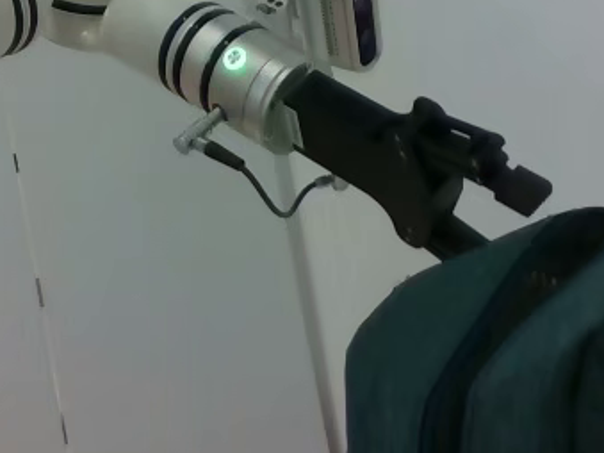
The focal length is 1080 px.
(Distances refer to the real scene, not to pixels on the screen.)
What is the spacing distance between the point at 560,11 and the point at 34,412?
0.971 m

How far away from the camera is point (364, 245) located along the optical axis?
1396mm

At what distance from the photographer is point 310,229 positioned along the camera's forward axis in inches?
61.11

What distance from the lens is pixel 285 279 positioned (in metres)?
1.591

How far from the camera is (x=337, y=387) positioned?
5.182 ft

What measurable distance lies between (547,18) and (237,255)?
770mm

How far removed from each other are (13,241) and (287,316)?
1.345ft

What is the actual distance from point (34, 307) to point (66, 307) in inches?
1.75

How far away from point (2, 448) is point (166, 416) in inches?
9.09

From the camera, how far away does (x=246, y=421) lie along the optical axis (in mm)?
1581

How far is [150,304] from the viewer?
1.555 meters

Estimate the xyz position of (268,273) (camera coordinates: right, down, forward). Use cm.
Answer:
(-5.0, 6.9, 158.7)

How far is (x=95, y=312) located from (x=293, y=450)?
35.1 cm

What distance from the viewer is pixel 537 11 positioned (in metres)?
0.912

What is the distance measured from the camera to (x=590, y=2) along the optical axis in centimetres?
85.4

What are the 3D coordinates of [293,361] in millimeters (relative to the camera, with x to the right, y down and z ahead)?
(-13, 197, 1593)

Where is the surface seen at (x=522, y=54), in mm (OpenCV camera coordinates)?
(191, -150, 941)

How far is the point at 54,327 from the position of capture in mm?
1528
